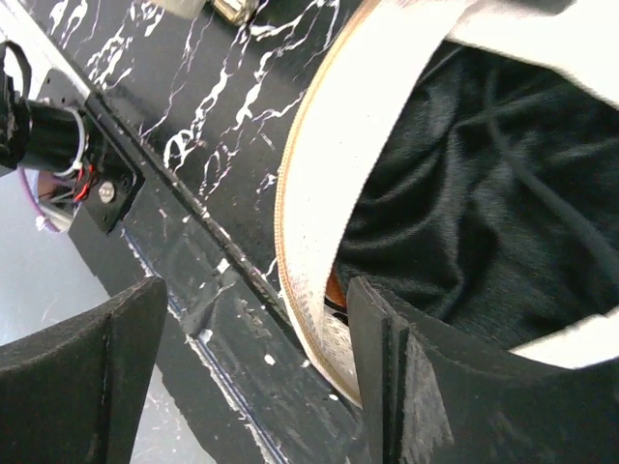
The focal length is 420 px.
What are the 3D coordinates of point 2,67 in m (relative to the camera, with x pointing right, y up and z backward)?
(-0.235, 0.127, -0.303)

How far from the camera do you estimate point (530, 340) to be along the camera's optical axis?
209mm

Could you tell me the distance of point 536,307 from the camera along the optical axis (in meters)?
0.209

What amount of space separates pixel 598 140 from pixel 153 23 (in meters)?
0.337

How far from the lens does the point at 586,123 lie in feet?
0.656

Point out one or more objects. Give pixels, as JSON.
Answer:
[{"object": "orange bra", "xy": [336, 288]}]

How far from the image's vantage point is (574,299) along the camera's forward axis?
0.661 feet

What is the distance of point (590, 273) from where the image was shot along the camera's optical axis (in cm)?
19.9

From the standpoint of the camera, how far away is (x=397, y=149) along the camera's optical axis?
241mm

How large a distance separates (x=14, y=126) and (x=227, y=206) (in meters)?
0.184

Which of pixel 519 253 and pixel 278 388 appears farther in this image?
pixel 278 388

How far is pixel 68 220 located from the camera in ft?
1.333

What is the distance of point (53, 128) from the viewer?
13.63 inches

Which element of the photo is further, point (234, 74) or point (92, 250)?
point (92, 250)

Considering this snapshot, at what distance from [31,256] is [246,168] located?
30.8 centimetres

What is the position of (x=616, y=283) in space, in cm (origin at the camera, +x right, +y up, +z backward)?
(13.6, -2.3, -19.4)

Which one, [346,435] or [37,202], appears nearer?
[346,435]

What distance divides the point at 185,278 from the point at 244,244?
66mm
